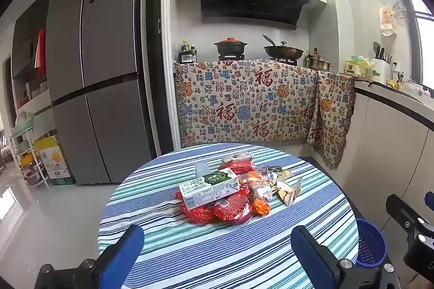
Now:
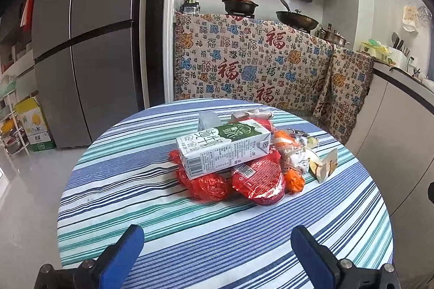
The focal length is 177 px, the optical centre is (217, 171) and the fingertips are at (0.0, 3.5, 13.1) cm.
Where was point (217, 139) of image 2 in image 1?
[203, 184]
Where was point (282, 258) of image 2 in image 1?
[246, 257]
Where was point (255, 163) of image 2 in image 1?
[230, 197]
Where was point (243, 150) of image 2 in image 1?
[220, 190]
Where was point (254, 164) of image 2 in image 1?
[229, 197]
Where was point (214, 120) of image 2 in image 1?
[205, 168]
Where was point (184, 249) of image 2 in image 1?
[183, 252]
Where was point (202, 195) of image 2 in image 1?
[196, 219]
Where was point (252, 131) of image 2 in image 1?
[225, 177]
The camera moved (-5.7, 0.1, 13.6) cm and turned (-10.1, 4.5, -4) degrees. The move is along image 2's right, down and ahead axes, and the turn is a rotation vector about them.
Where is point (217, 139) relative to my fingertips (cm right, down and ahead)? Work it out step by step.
In image 1: (203, 184)
Lens distortion: small
Corrected for the turn = (203, 184) rotated by (10.1, -4.5, 4) degrees = (189, 151)
Disparity in x = 189 − 217 = -28 px
Pixels from centre = 189 − 217 = -28 px
Depth = (focal length × move right − pixels from centre × move ahead) / disparity = (177 × (-5.7) − (-28) × 13.6) / (-28) = (-1008.9 − (-380.8)) / (-28) = -628.1 / (-28) = 22.4 cm
Right of the camera = (x − centre x) × depth / focal length = (217 − 217) × 22.4 / 177 = 0.0 cm
Down from the camera = (y − centre y) × depth / focal length = (139 − 171) × 22.4 / 177 = -4.0 cm
Offset = (right, down, depth) − fingertips = (0.0, -4.0, 22.4) − (0.0, 3.5, 13.1) = (0.0, -7.5, 9.3) cm
Between the fingers? no
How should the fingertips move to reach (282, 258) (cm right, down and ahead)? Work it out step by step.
In image 1: (246, 257)
Lens distortion: too large to triangulate
Estimated depth ≈ 18.5 cm
Right of the camera ≈ 7.9 cm
Down from the camera ≈ 10.5 cm
Offset = (right, down, depth) − fingertips = (7.9, 10.5, 18.5) − (0.0, 3.5, 13.1) = (7.9, 7.0, 5.4) cm
Between the fingers? no
